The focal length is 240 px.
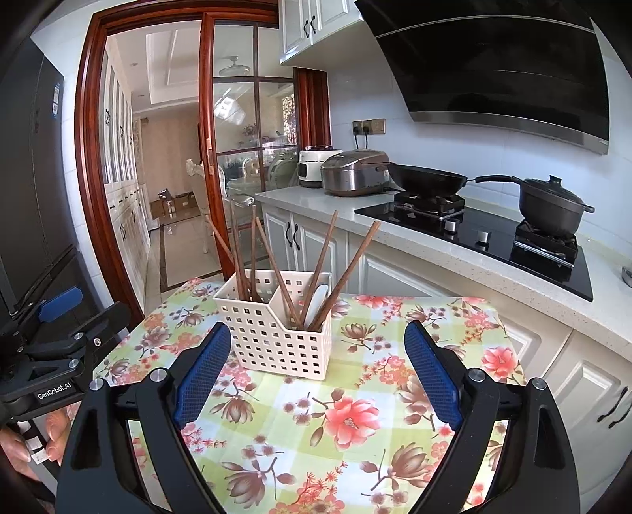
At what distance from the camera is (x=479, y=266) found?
0.448m

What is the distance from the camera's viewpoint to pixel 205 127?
1.160 metres

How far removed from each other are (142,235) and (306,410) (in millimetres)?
3233

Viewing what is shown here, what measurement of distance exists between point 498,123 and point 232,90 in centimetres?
146.7

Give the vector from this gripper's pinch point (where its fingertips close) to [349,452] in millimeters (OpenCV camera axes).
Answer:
(38, 203, 105)

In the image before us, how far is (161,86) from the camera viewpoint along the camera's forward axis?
2.854 metres

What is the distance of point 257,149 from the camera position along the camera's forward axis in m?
1.465

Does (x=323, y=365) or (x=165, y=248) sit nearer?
(x=323, y=365)

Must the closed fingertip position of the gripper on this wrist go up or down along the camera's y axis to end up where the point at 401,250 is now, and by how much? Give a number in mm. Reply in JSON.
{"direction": "up", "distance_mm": 67}

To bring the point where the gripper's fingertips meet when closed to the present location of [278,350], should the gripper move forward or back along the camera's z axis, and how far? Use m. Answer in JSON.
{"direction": "forward", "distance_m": 0.198}

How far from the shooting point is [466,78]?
0.576 metres

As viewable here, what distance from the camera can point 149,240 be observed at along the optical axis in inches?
130.75

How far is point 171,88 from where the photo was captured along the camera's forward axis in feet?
10.055

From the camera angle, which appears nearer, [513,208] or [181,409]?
[181,409]

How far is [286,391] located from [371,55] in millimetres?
1581

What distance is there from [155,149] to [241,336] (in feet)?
19.576

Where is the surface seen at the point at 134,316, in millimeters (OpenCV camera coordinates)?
(-1187, 354, 1225)

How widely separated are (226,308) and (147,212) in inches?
200.75

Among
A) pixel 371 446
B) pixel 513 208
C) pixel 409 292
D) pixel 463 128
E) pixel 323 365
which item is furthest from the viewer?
pixel 463 128

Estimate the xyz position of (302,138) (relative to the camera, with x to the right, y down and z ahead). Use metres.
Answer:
(-0.108, -0.861, 1.560)

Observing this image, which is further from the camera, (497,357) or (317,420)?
(497,357)

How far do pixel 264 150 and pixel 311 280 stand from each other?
1425 mm

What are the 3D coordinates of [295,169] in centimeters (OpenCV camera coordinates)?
(-16.4, -66.8, 169.2)

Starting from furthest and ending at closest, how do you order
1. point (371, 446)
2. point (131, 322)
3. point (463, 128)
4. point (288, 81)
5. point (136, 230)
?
point (136, 230) > point (288, 81) > point (131, 322) > point (463, 128) > point (371, 446)

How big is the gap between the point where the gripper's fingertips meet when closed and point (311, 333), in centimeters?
17.5

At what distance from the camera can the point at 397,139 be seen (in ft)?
3.774

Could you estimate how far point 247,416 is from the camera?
0.287 m
